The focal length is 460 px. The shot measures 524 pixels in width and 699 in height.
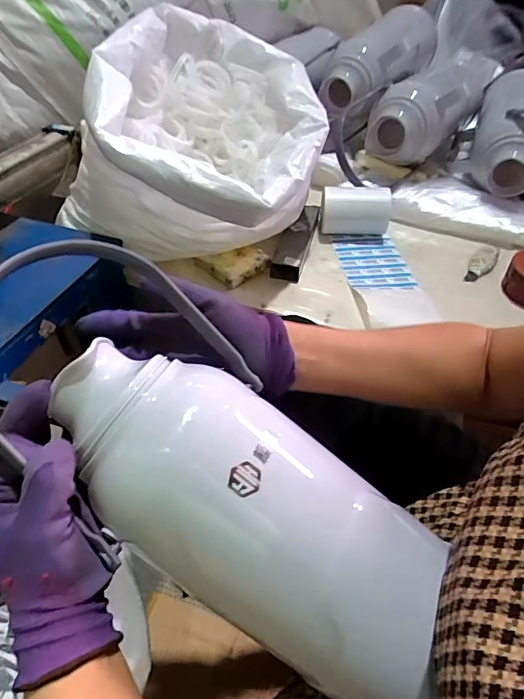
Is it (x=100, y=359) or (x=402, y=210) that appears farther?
(x=402, y=210)

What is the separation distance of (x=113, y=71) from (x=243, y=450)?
0.536 m

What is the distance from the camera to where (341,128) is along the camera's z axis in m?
0.922

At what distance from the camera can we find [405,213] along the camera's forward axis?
0.830 meters

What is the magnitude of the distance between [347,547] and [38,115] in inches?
36.05

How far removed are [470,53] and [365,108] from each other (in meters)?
0.478

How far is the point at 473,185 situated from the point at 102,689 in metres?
0.924

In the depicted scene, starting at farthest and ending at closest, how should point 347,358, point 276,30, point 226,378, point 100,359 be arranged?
point 276,30, point 347,358, point 226,378, point 100,359

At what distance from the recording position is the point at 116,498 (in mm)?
312

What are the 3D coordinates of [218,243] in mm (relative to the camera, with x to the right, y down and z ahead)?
(-63, -154, 672)

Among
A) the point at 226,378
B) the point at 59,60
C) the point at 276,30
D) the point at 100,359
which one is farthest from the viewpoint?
the point at 276,30

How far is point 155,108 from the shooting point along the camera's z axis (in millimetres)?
685

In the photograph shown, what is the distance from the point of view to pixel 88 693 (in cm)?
26.9

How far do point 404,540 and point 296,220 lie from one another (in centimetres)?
56.6

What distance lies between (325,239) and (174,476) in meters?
0.597

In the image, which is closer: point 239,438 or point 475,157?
point 239,438

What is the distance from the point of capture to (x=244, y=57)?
2.401 feet

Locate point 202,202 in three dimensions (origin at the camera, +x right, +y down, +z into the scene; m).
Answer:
(-0.075, -0.187, 0.586)

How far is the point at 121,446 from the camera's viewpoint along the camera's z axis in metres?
0.314

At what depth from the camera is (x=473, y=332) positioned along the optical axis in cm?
45.4

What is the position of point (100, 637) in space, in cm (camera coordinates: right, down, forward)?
(-10.1, 18.1, 28.9)

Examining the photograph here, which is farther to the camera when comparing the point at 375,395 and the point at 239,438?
the point at 375,395

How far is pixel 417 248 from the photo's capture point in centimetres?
82.2
